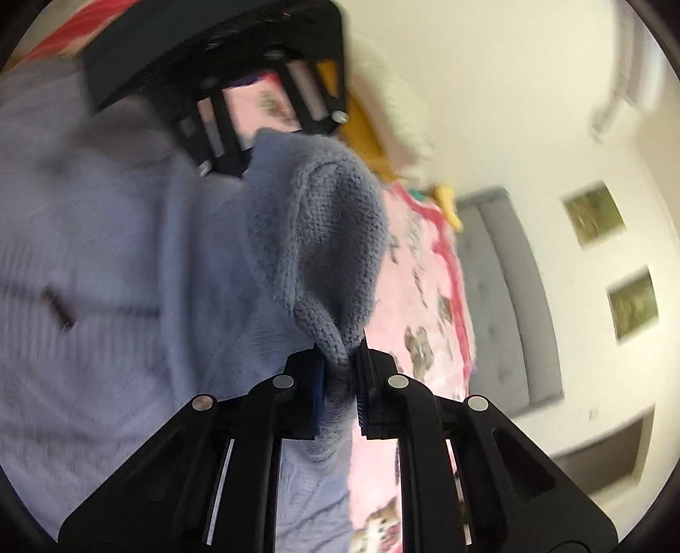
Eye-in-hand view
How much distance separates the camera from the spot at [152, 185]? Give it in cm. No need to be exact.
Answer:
~17 cm
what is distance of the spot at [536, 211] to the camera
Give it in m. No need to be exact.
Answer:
~1.49 m
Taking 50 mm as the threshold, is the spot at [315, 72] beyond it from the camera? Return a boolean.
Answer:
True
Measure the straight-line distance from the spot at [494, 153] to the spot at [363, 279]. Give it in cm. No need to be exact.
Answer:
~164 cm
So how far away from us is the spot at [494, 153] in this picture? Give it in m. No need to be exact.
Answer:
~1.26 m
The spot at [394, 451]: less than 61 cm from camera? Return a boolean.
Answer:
True
